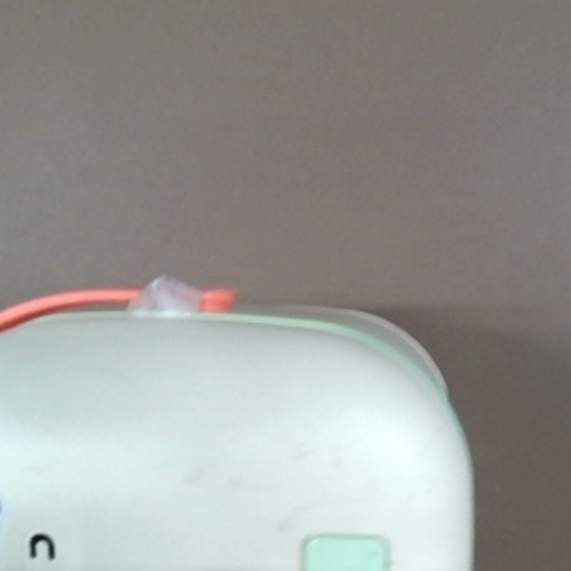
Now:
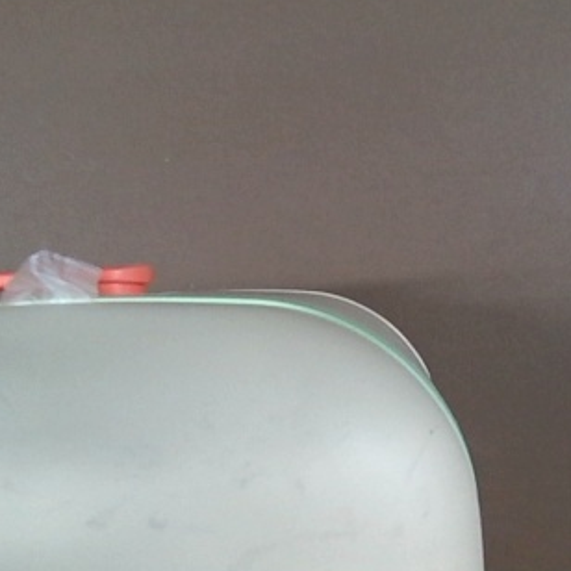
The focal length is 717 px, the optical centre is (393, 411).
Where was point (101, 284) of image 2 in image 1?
[200, 304]
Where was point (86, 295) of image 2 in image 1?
[188, 311]
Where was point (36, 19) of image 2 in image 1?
[139, 71]
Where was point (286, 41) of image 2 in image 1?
[344, 101]
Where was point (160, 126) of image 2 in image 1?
[234, 165]
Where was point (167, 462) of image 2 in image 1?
[245, 438]
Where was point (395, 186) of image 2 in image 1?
[427, 226]
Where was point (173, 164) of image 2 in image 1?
[242, 196]
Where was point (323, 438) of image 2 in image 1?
[358, 429]
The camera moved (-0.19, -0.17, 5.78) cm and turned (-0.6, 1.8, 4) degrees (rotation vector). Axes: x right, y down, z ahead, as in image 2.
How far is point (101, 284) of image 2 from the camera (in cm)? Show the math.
In image 1: (200, 304)
Lens distortion: small
Without the rotation = (200, 304) rotated by (0.6, -1.8, -4) degrees = (168, 310)
Disparity in x = 168 − 101 = 67 px
Pixels from centre = 168 − 393 = -225 px
Depth = (focal length × move right − pixels from centre × move ahead) ÷ disparity = (717 × (-0.19) − (-225) × 5.78) ÷ 67 = (-136.23 − (-1300.5)) ÷ 67 = 1164.27 ÷ 67 = 17.4 cm
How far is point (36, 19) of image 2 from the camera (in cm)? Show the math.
In image 1: (139, 71)
Lens distortion: too large to triangulate
Depth ≈ 30.2 cm
